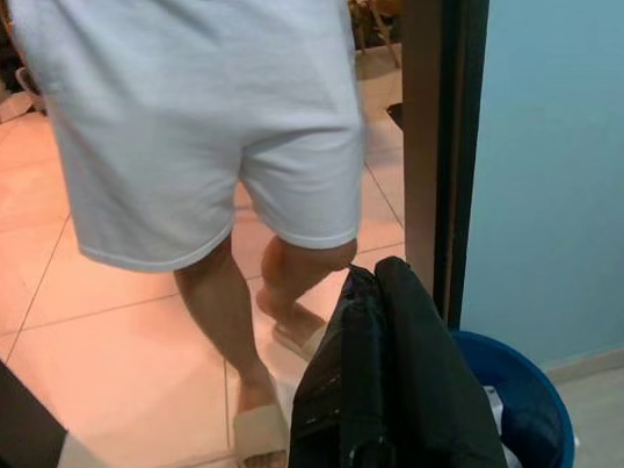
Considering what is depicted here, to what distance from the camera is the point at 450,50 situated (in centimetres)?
54.8

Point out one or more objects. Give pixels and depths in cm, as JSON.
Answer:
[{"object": "bin", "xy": [525, 424], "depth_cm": 71.4}]

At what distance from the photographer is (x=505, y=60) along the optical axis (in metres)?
0.53

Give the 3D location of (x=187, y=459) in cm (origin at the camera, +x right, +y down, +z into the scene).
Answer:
(-24.9, 45.0, 94.9)

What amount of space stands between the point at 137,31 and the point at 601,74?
1.727 feet

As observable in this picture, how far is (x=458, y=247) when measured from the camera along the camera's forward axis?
0.70 meters

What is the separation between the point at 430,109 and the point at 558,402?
1.441 ft

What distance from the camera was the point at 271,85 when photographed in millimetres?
505

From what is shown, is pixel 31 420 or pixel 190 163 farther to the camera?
pixel 31 420

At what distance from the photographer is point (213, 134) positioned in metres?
0.52

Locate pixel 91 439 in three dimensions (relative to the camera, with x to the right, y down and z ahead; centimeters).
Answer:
(-46.7, 43.4, 100.9)

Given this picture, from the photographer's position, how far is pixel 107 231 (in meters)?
0.58

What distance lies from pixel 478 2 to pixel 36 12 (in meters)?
0.43

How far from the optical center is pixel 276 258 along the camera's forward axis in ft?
2.63

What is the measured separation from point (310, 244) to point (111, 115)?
0.961 feet

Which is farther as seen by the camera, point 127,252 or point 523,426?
point 523,426

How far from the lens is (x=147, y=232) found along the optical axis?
572 millimetres

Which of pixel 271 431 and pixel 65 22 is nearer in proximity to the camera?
pixel 65 22
